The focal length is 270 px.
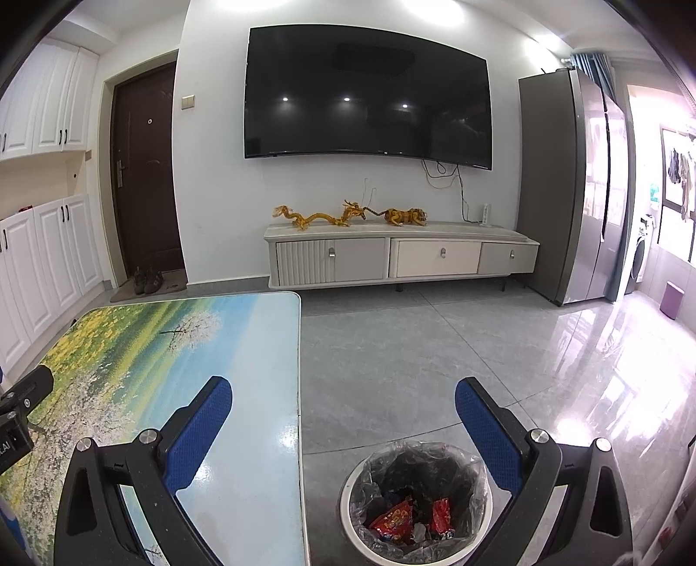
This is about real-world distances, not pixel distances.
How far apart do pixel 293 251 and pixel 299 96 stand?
87.6cm

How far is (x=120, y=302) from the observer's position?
1.524 meters

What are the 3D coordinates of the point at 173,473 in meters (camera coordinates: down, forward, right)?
(0.049, 0.055, -0.050)

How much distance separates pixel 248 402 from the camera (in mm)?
274

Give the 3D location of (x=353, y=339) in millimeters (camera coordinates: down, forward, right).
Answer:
(160, 1187, 45)

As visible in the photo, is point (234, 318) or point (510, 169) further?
point (510, 169)

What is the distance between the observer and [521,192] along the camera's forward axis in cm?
162.7

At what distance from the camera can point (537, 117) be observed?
120.6 centimetres

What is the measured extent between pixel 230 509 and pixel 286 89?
5.339 ft

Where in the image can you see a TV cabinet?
[400,257]

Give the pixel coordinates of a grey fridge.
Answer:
(579, 187)

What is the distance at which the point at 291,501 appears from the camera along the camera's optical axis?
0.571 feet

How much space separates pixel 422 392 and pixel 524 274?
152.2 cm

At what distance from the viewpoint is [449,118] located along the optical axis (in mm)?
1278

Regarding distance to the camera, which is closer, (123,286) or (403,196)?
(403,196)

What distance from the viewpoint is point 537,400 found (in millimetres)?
782

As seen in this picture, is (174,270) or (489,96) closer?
(489,96)

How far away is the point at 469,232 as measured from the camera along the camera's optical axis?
1.464 m

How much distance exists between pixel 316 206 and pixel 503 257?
48.69 inches

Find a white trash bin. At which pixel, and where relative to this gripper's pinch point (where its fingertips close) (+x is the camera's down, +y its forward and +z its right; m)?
(416, 505), offset (0.371, 0.284, 0.147)
